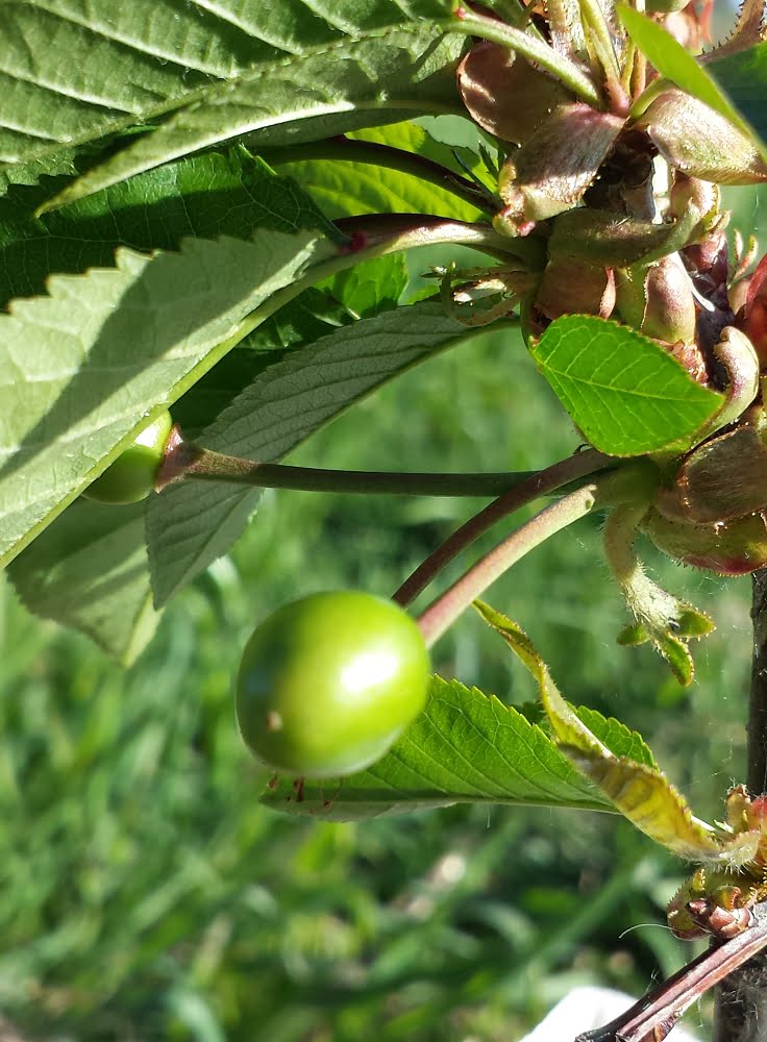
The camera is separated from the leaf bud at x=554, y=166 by four inches.
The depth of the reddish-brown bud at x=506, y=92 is four inches.
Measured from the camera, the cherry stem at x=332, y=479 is four inches away.
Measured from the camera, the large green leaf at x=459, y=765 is five inches away.
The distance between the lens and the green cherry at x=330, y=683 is four inches.
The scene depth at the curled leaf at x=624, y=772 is four inches.
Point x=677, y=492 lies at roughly five inches from the camera.
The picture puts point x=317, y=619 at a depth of four inches.
